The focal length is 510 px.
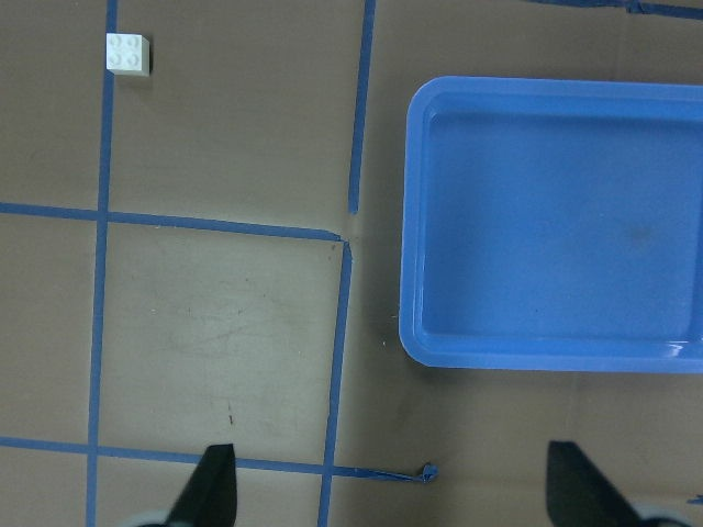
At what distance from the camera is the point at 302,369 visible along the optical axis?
0.515 metres

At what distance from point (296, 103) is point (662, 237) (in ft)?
1.252

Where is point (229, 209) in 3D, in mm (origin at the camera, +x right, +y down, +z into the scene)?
(-125, -53, 499)

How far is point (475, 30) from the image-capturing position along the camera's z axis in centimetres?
48.1

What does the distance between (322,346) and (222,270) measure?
125 mm

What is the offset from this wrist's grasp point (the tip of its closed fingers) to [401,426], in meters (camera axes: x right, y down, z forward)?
(0.034, 0.109, 0.360)

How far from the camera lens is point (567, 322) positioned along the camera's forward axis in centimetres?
50.7

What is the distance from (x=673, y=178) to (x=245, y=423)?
0.490m

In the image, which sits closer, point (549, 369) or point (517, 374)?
point (549, 369)

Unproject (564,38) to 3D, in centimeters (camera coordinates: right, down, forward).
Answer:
(19.7, -21.3, 48.1)

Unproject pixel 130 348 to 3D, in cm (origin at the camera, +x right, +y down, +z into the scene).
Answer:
(-22.8, 8.7, 51.3)

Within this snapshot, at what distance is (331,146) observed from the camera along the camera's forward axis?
0.493 metres

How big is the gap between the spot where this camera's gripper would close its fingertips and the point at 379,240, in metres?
0.351

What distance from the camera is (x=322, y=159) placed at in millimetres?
494

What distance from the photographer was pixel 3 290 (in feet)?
1.661

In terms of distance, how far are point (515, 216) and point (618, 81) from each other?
0.161 metres

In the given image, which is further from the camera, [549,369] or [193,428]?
[193,428]

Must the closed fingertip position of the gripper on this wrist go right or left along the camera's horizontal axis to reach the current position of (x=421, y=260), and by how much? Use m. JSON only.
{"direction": "right", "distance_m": 0.052}

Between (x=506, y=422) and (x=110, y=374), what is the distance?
40.7 centimetres

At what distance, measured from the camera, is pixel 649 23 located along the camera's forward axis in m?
0.479

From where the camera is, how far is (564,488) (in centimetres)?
13.3

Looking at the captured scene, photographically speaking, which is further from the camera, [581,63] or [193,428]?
[193,428]

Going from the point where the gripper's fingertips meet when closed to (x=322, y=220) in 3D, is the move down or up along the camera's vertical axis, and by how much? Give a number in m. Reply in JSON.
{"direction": "up", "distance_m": 0.100}

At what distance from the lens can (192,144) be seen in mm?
493

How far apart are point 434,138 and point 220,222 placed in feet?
0.735
